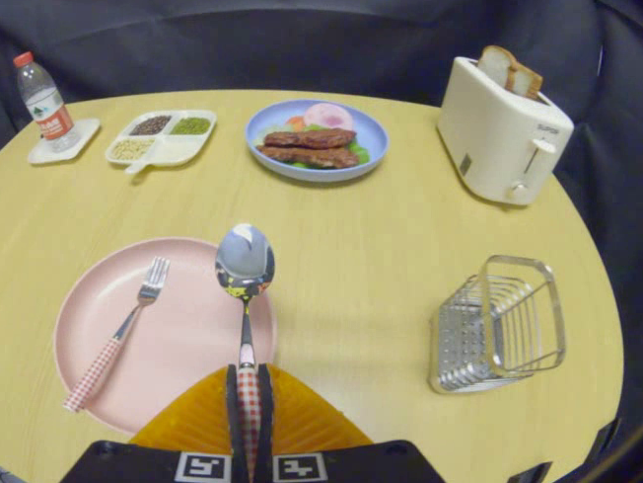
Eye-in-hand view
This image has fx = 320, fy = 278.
Input: What's the camera depth reading for the toaster at [501, 129]? Answer in a sentence.
Output: Measured from the camera, the toaster at [501, 129] is 32.0 centimeters away.
Input: Seen from the camera, which is farther off, point [402, 336] or the fork at [113, 346]? Answer in a sentence.
Output: From the camera's viewpoint, the farther of point [402, 336] and the fork at [113, 346] is point [402, 336].
Input: closest to cam between the pink plate at [171, 355] and point [16, 115]? Answer in a sentence.
Output: Comparing the pink plate at [171, 355] with point [16, 115], the nearer to the camera is the pink plate at [171, 355].
